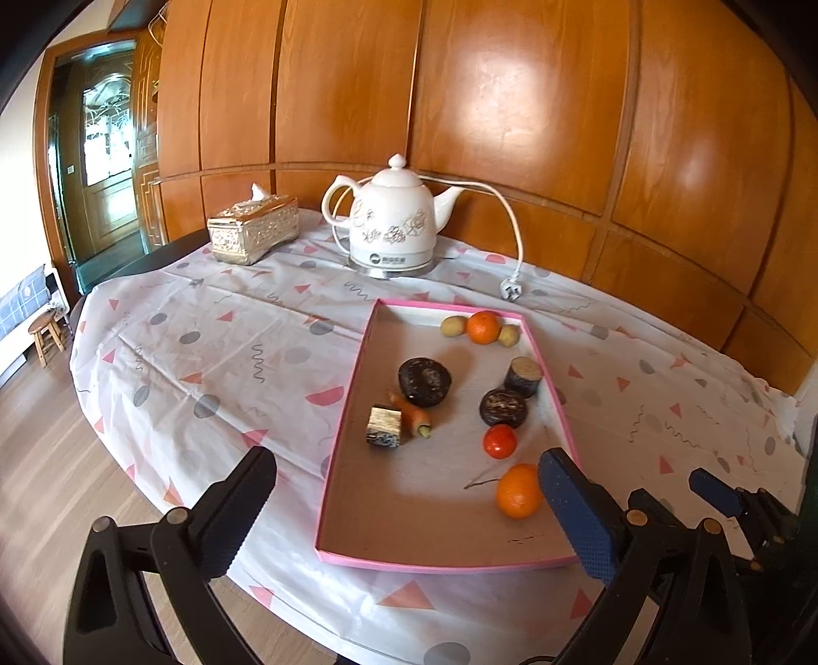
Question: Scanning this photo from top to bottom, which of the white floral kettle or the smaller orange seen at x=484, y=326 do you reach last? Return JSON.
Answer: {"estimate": "the smaller orange"}

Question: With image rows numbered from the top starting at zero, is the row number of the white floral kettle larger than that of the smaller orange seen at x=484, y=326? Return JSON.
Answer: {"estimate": "no"}

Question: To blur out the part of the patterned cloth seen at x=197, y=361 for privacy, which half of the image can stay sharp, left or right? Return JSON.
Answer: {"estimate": "right"}

